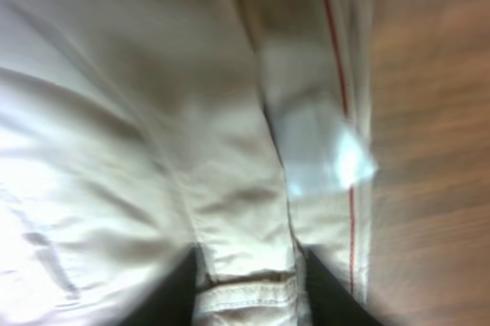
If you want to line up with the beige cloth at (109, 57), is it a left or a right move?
Left, that's it.

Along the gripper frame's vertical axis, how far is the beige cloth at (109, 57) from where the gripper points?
It's 4.8 cm up in the gripper's frame.

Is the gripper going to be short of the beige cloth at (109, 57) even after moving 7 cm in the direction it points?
No

